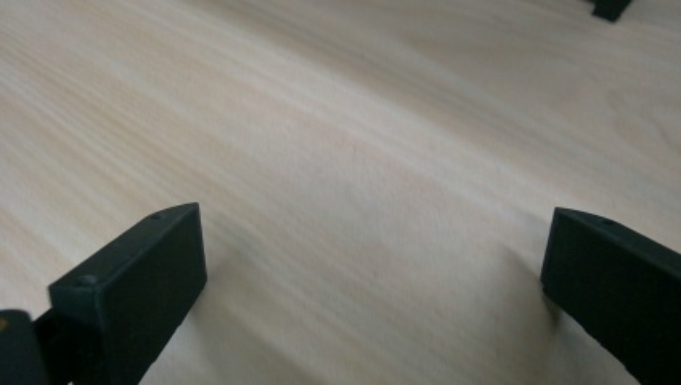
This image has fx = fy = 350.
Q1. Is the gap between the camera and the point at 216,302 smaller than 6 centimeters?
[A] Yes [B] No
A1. B

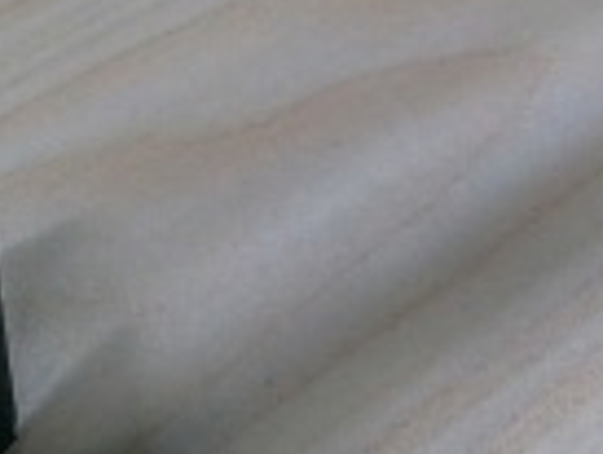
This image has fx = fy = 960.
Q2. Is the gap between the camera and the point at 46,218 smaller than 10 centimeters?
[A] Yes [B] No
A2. B

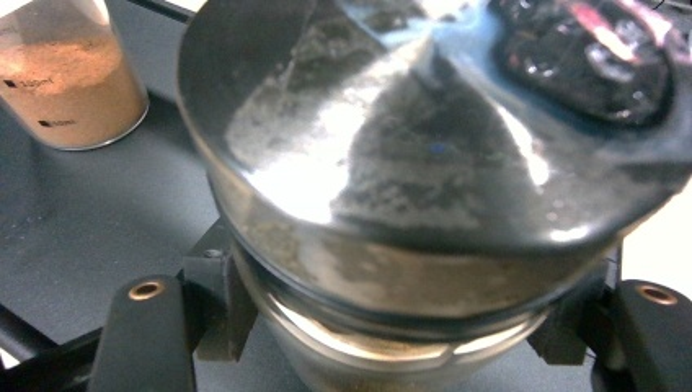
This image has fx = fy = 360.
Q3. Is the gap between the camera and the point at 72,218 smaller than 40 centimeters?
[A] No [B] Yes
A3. B

